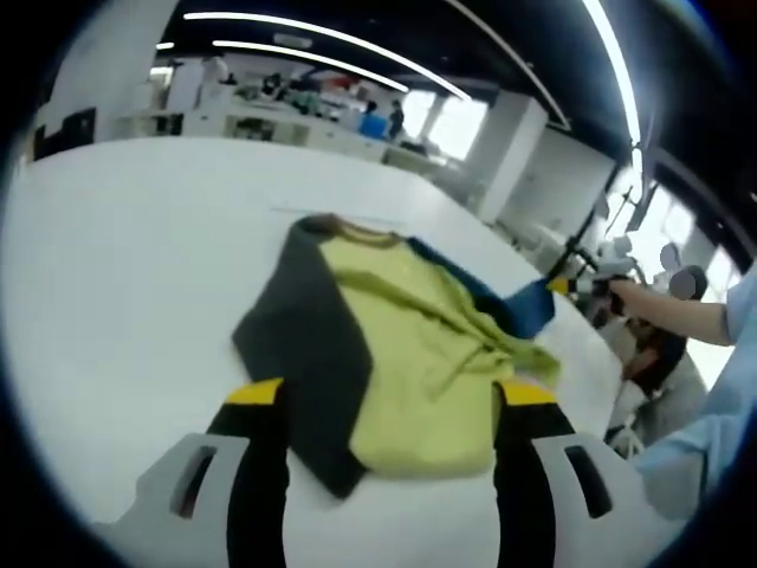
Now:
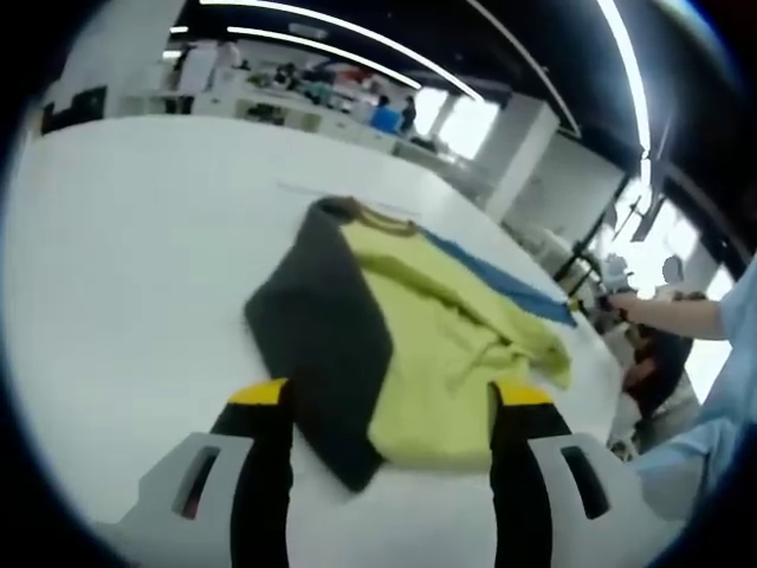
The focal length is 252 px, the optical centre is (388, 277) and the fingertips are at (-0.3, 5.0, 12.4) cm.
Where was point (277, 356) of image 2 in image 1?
[263, 375]
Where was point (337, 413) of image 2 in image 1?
[321, 424]
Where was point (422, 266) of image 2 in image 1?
[401, 280]
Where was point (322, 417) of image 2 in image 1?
[307, 429]
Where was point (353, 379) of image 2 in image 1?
[334, 392]
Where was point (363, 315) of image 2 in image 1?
[343, 330]
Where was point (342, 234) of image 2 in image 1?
[321, 253]
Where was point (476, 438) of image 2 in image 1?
[457, 444]
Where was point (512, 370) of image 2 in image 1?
[497, 375]
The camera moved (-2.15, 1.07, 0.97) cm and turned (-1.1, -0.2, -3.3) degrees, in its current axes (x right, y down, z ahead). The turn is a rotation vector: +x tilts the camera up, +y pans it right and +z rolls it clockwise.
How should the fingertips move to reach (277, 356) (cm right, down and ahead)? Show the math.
Same point in image 1: (263, 375)
Lens distortion: too large to triangulate
Depth ≈ 15.7 cm
Right of the camera ≈ -7.7 cm
Down from the camera ≈ 5.5 cm
Offset = (right, down, depth) - fingertips = (-7.7, 5.5, 15.7) - (-0.3, 5.0, 12.4) = (-7.4, 0.5, 3.3) cm
Between the fingers? no
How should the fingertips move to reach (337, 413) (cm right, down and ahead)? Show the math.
Same point in image 1: (321, 424)
Lens distortion: too large to triangulate
Depth ≈ 14.5 cm
Right of the camera ≈ -3.3 cm
Down from the camera ≈ 8.9 cm
Offset = (right, down, depth) - fingertips = (-3.3, 8.9, 14.5) - (-0.3, 5.0, 12.4) = (-3.0, 3.9, 2.1) cm
Between the fingers? no
